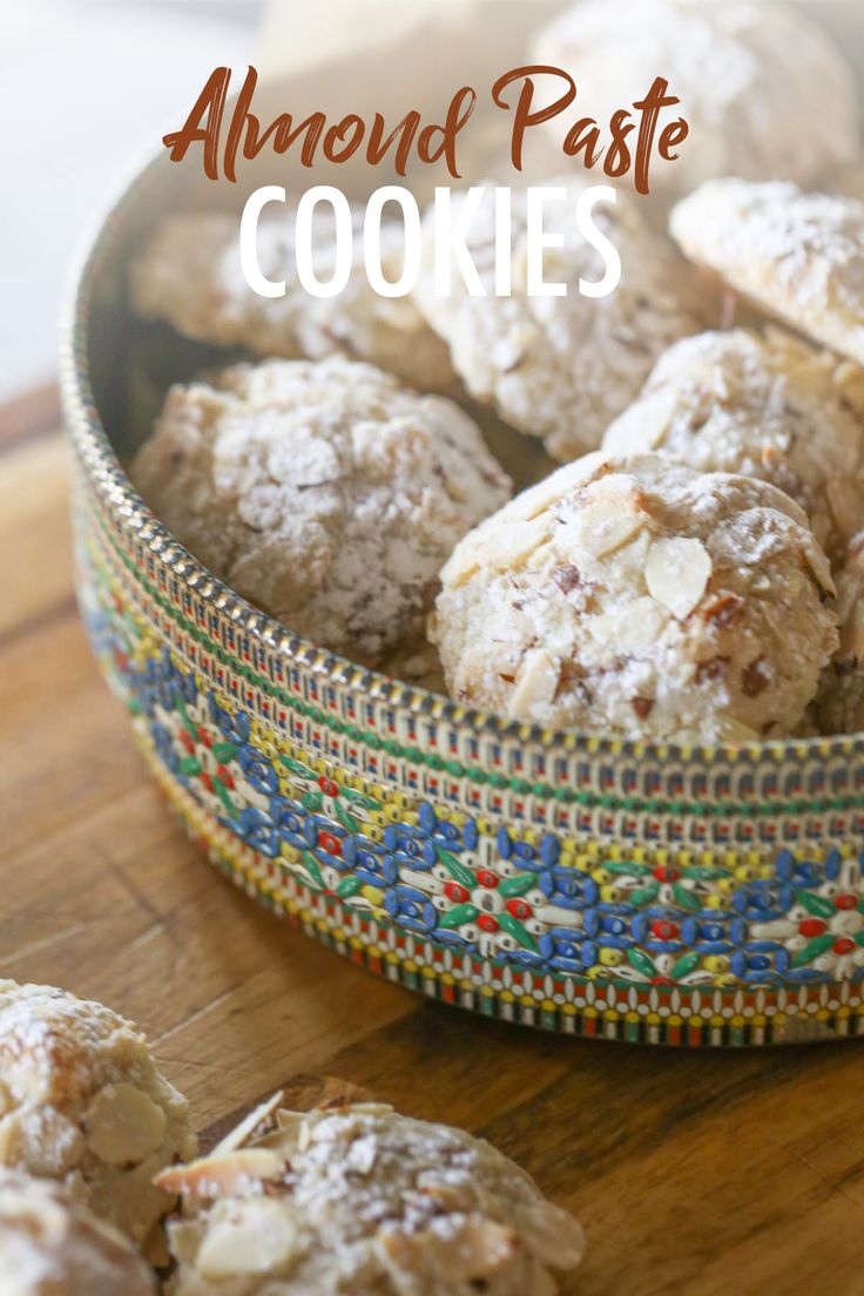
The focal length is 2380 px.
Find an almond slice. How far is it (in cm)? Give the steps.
Pixel: (223, 1173)
Opposite edges: (154, 1183), (284, 1162)
Size in the image = √((284 - 154)² + (1183 - 1162)²) = 132 px
Real size ≈ 1.5 cm
Depth = focal length × real size / size in the image = 2380 × 1.5 / 132 = 27.0 cm
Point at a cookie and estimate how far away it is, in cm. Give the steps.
Pixel: (640, 605)
Opposite edges: (438, 600), (830, 612)
Size in the image = √((830 - 438)² + (612 - 600)²) = 392 px
Real size ≈ 5.0 cm
Depth = focal length × real size / size in the image = 2380 × 5.0 / 392 = 30.4 cm
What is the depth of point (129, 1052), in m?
0.294
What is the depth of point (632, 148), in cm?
37.8
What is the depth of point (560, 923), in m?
0.302
